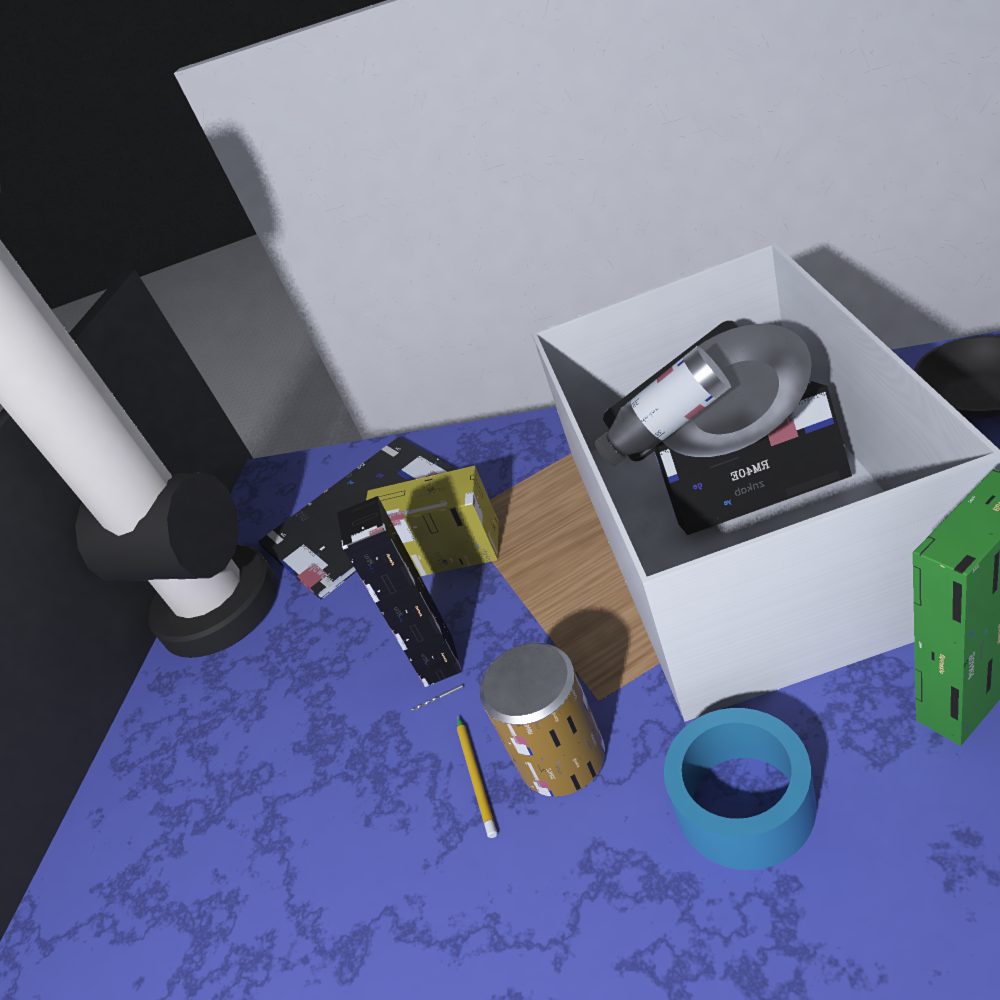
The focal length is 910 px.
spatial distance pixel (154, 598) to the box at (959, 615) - 82 cm.
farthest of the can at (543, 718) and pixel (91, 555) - Pixel (91, 555).
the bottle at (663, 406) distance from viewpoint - 79 cm.
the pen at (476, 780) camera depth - 75 cm.
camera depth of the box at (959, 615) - 56 cm.
